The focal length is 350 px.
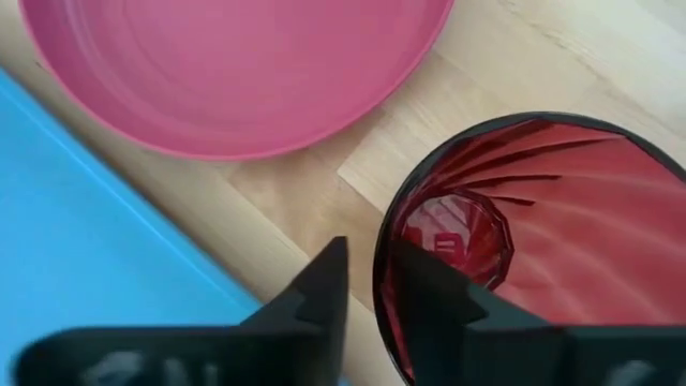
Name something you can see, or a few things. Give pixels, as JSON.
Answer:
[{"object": "dark red cup", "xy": [535, 247]}]

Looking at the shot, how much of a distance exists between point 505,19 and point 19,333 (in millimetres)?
360

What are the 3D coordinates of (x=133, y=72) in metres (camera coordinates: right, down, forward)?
(-0.130, -0.075, 0.214)

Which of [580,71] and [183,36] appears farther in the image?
[183,36]

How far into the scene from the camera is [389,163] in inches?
8.03

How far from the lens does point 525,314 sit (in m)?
0.060

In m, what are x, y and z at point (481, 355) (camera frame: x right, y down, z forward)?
(0.023, 0.027, 0.056)

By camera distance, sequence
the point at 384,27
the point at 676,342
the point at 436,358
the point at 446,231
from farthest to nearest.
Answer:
1. the point at 384,27
2. the point at 446,231
3. the point at 436,358
4. the point at 676,342

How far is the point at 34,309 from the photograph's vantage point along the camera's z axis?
222 mm

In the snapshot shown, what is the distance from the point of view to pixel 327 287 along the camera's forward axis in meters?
0.068

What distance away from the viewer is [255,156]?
0.618 ft

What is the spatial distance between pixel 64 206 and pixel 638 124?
35.0 cm

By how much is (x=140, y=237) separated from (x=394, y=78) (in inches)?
7.15

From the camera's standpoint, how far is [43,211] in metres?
0.225

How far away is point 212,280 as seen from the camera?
21.1cm

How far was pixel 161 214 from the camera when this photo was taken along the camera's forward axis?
211 millimetres

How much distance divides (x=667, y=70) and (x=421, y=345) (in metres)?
0.220

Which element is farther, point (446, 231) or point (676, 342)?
point (446, 231)
